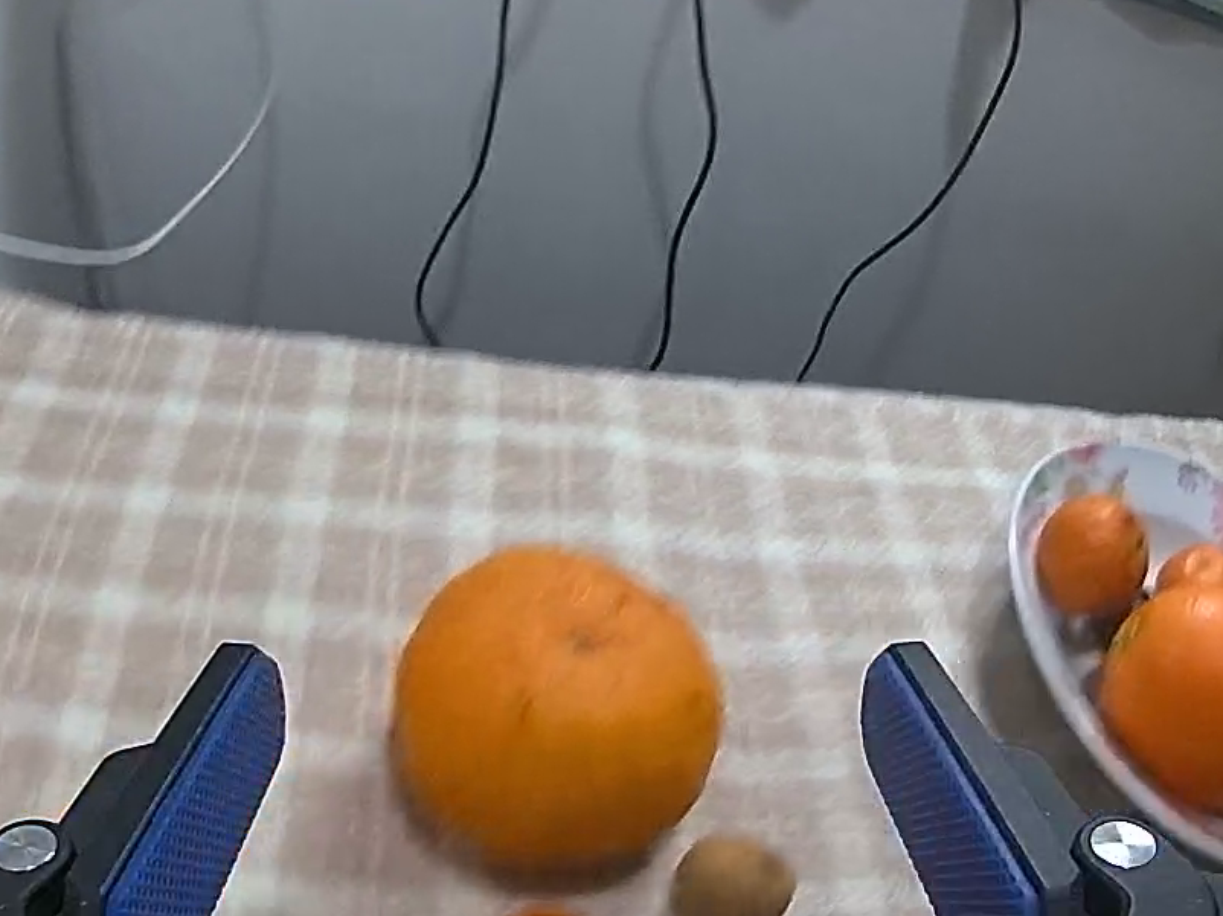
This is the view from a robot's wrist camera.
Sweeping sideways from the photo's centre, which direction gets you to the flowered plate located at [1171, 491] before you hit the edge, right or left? right
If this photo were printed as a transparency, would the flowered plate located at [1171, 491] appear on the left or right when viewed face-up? right
